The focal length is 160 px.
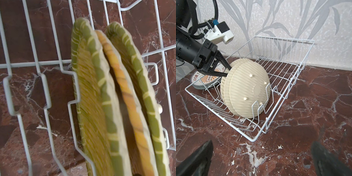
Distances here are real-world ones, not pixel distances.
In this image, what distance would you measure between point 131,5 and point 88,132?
225 millimetres

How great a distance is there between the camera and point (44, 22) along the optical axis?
22.9cm

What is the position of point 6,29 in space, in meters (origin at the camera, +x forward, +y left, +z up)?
(0.215, 0.090, 0.064)

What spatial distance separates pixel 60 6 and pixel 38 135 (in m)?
0.165

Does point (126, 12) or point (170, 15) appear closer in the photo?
point (126, 12)

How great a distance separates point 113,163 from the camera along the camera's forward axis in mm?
62

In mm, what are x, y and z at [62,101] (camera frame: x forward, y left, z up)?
(228, 31, -17)

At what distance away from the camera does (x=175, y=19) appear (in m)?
0.321

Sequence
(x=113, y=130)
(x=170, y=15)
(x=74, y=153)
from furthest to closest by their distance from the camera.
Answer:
(x=170, y=15) → (x=74, y=153) → (x=113, y=130)

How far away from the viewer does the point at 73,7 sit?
0.801 feet

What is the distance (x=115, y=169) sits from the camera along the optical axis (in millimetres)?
61

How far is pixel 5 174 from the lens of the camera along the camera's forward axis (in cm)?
20.3

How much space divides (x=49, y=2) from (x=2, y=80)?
11.2 centimetres

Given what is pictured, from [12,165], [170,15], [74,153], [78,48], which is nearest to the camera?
[78,48]

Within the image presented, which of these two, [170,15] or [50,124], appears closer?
[50,124]

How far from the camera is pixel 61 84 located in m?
0.230

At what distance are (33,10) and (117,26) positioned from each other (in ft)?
0.495

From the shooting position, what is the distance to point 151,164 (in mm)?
67

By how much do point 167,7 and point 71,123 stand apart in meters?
0.299

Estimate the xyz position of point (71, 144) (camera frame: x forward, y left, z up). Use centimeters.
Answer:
(22.7, 2.0, -7.5)

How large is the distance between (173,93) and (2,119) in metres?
0.294

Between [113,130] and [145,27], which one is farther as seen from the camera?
[145,27]

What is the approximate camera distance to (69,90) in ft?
0.761
